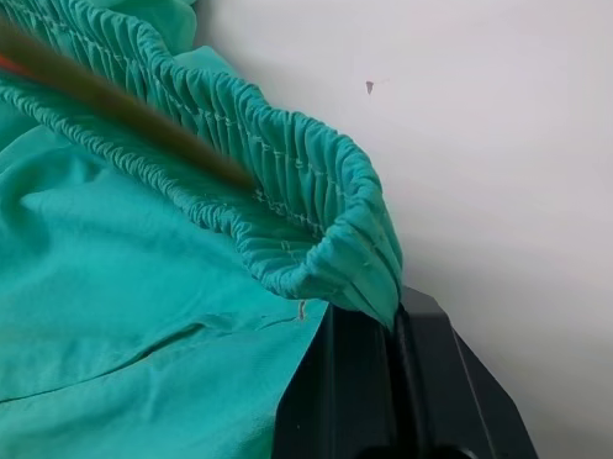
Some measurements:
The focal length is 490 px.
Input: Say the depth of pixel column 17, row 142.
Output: 17 cm
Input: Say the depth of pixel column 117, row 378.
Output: 15 cm
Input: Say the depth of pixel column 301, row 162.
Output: 8 cm
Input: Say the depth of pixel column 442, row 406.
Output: 6 cm
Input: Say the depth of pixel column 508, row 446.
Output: 6 cm
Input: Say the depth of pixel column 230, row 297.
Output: 14 cm
